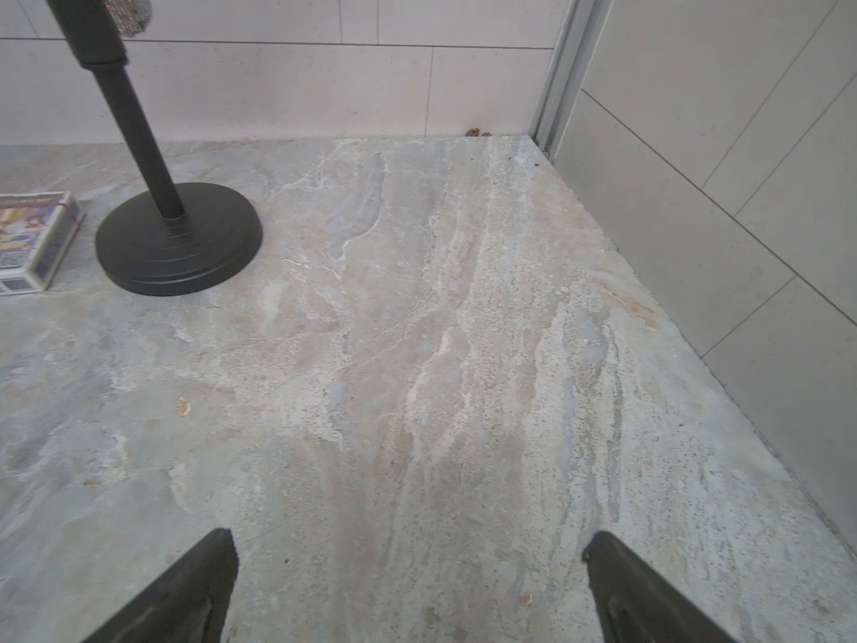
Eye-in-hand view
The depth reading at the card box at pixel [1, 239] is 25.2 cm.
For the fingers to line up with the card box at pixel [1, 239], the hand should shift 28.6 cm to the left.
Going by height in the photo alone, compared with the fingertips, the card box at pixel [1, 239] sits higher.
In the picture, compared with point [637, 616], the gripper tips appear higher.
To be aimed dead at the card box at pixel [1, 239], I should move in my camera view up.
